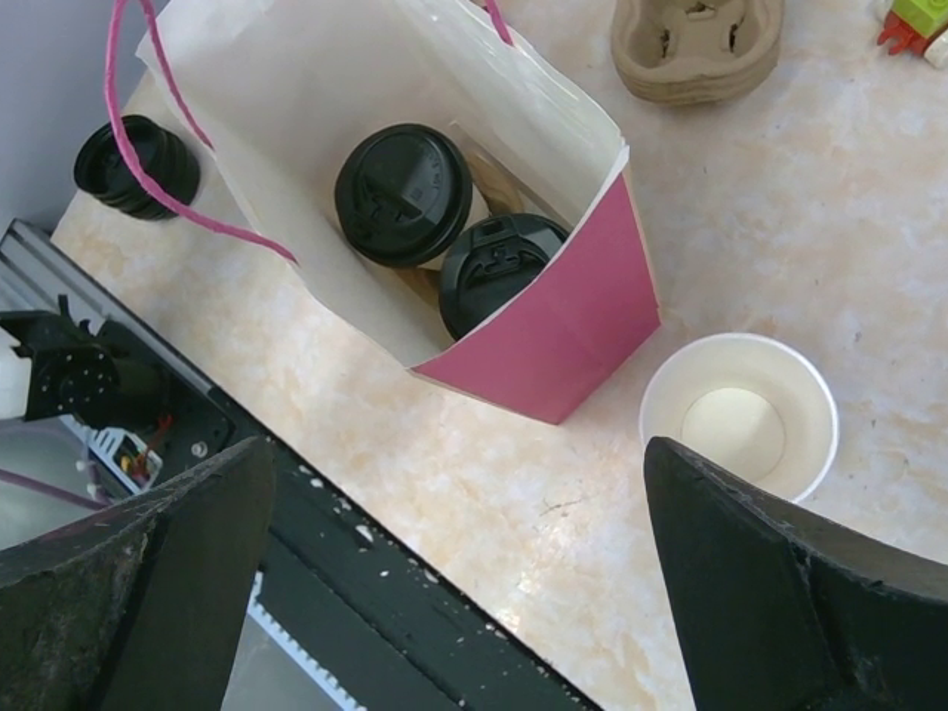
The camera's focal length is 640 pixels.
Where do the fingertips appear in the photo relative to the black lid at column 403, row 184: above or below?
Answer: below
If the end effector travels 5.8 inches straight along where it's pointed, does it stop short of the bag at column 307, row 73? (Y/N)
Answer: Y
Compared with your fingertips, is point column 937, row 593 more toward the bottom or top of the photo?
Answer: bottom
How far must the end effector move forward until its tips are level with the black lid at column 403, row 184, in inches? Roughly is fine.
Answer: 10 inches
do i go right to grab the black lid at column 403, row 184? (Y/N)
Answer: N
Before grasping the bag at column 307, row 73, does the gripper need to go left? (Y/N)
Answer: Y
